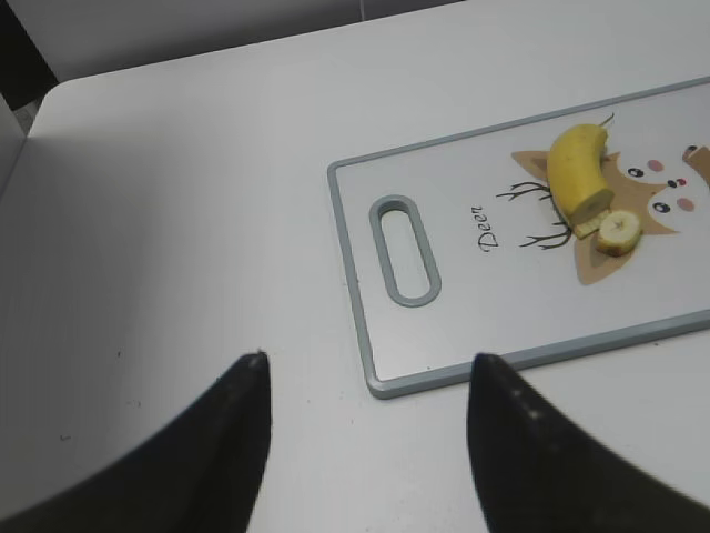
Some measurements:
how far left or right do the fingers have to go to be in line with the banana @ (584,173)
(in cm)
15.7 cm right
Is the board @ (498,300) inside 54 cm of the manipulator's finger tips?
yes
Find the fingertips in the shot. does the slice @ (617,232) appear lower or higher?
higher
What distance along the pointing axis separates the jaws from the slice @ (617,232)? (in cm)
25.7 cm
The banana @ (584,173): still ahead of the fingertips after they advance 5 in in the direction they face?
yes
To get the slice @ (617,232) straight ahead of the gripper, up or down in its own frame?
down
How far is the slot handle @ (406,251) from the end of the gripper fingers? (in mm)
291 mm
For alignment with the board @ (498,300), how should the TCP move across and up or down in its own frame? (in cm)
9.1 cm right / 8.8 cm down
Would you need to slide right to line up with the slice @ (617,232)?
yes
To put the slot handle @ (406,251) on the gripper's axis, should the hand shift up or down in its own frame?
down
